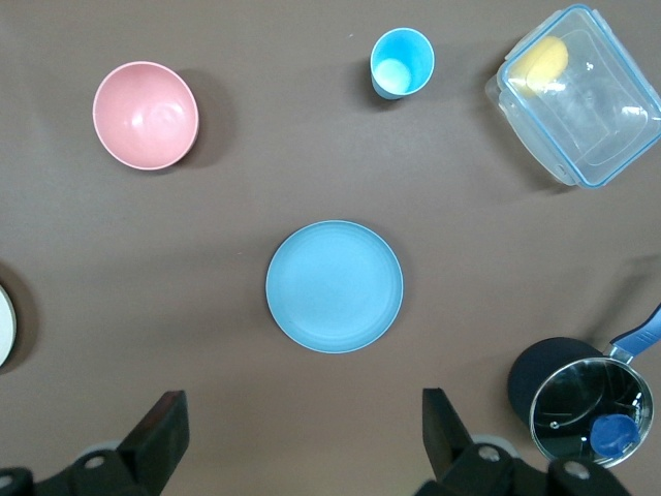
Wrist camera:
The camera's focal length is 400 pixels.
sensor-to-point (234,224) distance:
586 mm
sensor-to-point (392,143) distance:
568 mm
sensor-to-point (50,178) distance:
574 mm
sensor-to-point (433,402) distance:
136 mm
